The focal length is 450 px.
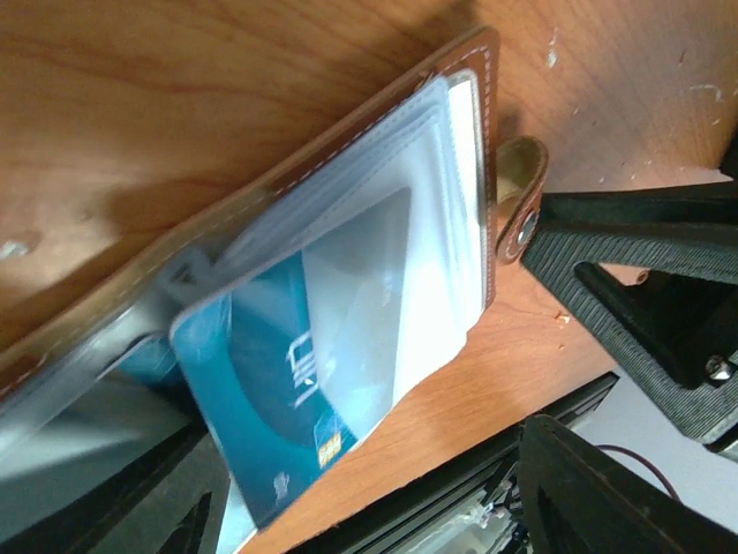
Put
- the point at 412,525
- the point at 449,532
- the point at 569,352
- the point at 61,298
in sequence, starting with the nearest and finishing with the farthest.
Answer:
the point at 61,298
the point at 412,525
the point at 569,352
the point at 449,532

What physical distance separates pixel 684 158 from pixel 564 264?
203 millimetres

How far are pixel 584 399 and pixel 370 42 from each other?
606 millimetres

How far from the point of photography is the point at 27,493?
0.240ft

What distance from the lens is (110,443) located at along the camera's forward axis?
7.8 centimetres

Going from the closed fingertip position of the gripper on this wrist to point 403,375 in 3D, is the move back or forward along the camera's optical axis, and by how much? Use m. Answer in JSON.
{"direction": "forward", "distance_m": 0.042}

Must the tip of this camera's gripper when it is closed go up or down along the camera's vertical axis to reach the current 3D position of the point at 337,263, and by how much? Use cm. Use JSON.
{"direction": "up", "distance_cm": 3.8}

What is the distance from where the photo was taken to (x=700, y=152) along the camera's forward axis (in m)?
0.290

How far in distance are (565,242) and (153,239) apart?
4.42 inches

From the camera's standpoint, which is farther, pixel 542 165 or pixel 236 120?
pixel 542 165

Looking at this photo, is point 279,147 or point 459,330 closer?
point 279,147

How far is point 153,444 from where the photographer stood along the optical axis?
0.083 metres

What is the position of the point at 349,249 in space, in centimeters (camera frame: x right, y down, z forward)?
(-0.3, -0.6, 9.0)

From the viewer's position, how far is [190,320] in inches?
2.88

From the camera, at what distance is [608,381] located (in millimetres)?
684

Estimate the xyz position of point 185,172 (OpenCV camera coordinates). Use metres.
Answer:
(-0.029, -0.017, 0.072)

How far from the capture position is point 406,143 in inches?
3.38

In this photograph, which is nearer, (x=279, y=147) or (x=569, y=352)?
(x=279, y=147)

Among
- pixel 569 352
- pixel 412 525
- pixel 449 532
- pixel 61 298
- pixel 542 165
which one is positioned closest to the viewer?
pixel 61 298

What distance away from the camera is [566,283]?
0.139 meters

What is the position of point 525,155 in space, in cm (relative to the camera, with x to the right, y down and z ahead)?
(4.4, -3.4, 12.3)

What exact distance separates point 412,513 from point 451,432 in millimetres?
73

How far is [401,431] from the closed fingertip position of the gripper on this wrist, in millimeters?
113

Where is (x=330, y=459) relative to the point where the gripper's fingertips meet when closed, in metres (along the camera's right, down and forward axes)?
(-0.011, 0.017, 0.034)

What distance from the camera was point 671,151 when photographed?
0.246 metres

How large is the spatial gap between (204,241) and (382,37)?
0.049m

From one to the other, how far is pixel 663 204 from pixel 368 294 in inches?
4.32
